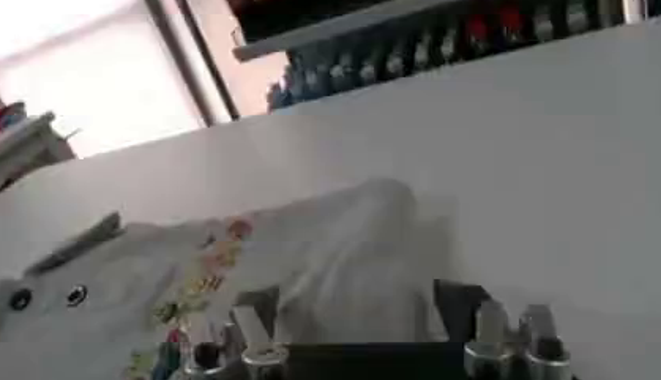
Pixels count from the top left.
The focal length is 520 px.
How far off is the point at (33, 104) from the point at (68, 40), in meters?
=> 0.512 meters
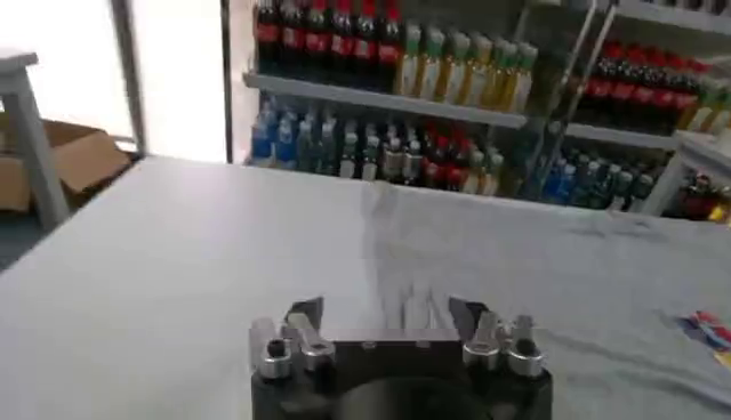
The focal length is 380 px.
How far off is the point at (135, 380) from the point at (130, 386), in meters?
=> 0.004 meters
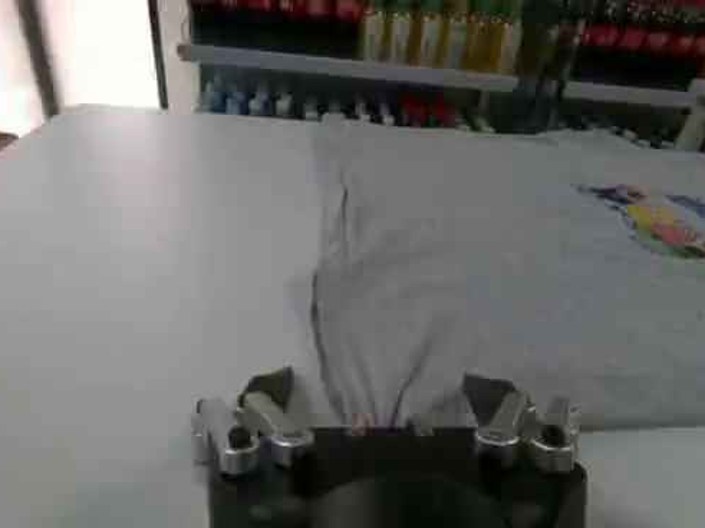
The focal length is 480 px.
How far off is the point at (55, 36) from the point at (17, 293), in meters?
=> 1.925 meters
